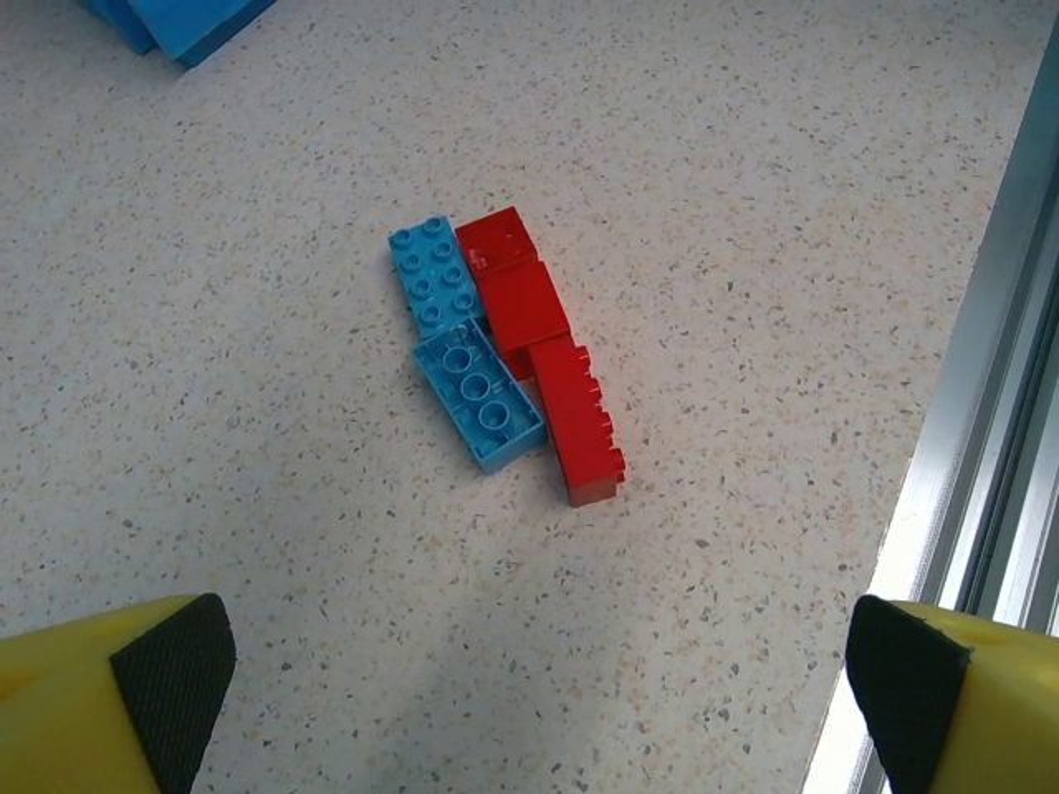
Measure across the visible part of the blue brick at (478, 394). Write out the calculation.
Physical size: about 3.1 cm
Edges: (449, 412), (510, 375)
Size in pixels = sqrt((510 - 449)^2 + (412 - 375)^2) = 71 px
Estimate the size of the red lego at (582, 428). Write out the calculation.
Physical size: about 6.9 cm
Edges: (557, 338), (602, 499)
Size in pixels = sqrt((602 - 557)^2 + (499 - 338)^2) = 167 px
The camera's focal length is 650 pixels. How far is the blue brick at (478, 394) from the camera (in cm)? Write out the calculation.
Distance from the camera = focal length * physical size / size in pixels = 650 * 3.1 / 71 = 28.4 cm
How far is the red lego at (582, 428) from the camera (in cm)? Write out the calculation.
Distance from the camera = focal length * physical size / size in pixels = 650 * 6.9 / 167 = 26.9 cm
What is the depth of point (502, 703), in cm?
24.5
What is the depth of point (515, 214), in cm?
31.0
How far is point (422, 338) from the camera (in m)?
0.295
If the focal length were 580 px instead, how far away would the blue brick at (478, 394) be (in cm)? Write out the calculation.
Distance from the camera = focal length * physical size / size in pixels = 580 * 3.1 / 71 = 25.3 cm
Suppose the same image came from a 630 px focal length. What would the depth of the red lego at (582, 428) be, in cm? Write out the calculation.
Distance from the camera = focal length * physical size / size in pixels = 630 * 6.9 / 167 = 26.0 cm
